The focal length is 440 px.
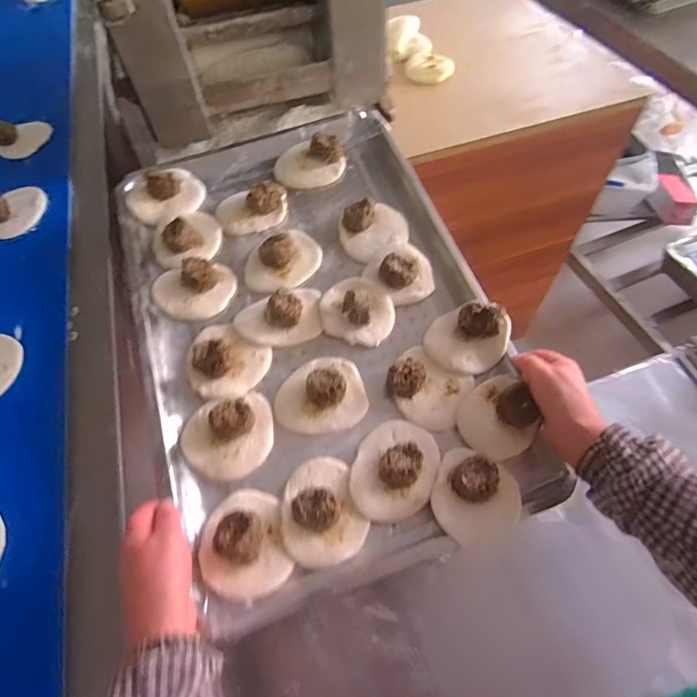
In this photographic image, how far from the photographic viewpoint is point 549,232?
3.540 ft

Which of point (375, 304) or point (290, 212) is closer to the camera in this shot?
point (375, 304)

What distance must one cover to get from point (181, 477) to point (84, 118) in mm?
745

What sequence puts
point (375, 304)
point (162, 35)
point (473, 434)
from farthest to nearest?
point (162, 35) > point (375, 304) > point (473, 434)

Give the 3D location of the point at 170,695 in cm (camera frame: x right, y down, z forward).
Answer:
(-11.0, 21.4, 27.4)

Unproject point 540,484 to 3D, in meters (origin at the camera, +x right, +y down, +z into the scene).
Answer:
(0.194, 0.138, 0.449)

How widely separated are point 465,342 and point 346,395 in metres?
0.15

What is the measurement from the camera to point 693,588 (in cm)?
32.7

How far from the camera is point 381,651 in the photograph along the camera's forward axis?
422 mm

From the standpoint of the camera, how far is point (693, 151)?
5.205 ft

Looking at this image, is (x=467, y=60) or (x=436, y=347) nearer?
(x=436, y=347)

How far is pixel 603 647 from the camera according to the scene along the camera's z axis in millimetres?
419

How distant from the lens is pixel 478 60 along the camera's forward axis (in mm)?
1036

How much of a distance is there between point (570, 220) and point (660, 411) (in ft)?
2.14

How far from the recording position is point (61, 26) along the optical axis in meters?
1.05

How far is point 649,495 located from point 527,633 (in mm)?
187

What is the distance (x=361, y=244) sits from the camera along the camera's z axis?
569 mm

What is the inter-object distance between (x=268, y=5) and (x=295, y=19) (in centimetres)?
5.7

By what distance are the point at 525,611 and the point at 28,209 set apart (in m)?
0.85

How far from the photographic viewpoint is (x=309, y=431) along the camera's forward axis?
458 millimetres

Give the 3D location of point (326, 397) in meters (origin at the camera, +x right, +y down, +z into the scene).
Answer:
(-0.023, 0.050, 0.454)

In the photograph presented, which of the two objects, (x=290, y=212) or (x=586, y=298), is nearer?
(x=290, y=212)

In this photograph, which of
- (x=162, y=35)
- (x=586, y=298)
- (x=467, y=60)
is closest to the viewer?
(x=162, y=35)
